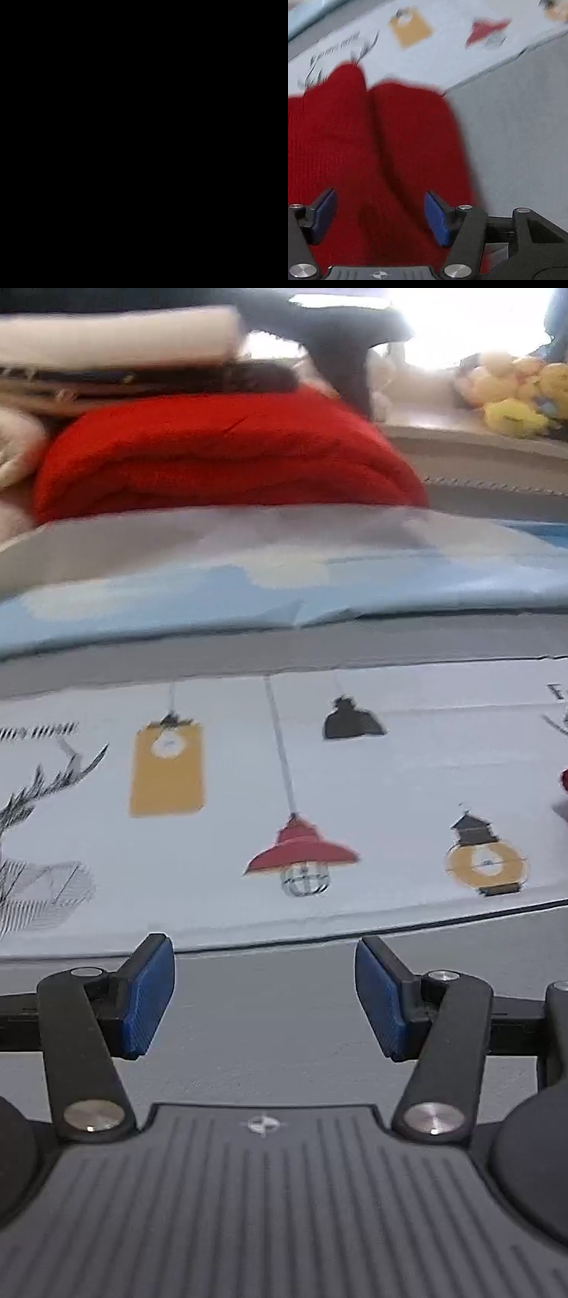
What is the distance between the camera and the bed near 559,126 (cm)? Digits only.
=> 25.6
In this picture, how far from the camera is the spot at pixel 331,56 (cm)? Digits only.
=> 47.4
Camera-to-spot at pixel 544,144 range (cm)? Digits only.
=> 25.2
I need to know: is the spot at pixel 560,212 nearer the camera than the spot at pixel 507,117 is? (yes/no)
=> Yes
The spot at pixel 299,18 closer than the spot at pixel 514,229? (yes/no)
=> No
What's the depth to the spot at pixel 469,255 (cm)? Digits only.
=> 6.8
